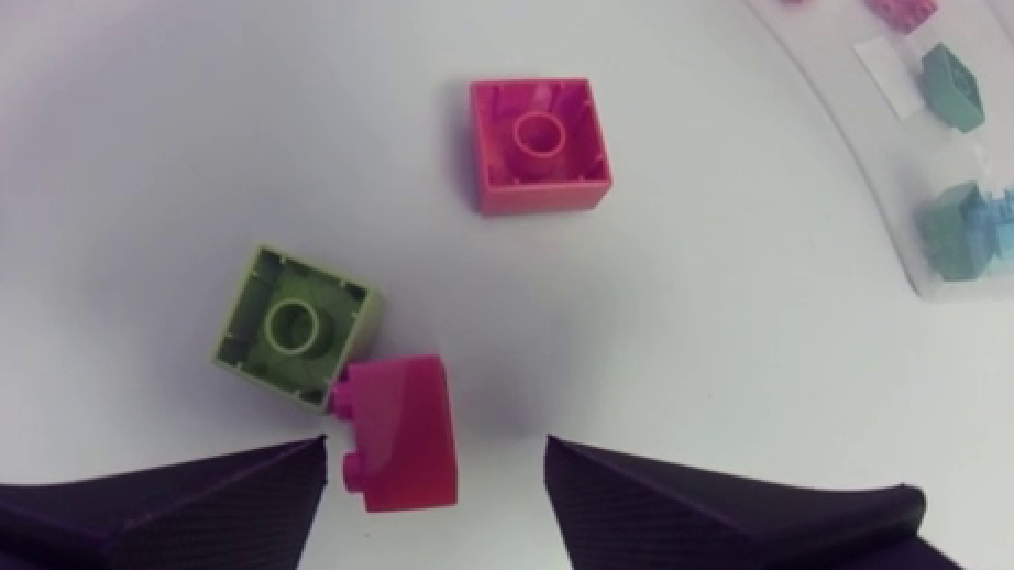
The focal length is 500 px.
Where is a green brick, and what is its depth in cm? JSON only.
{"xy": [302, 322], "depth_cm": 11.9}
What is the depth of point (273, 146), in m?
0.141
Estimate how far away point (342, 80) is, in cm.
14.3
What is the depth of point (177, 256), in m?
0.137
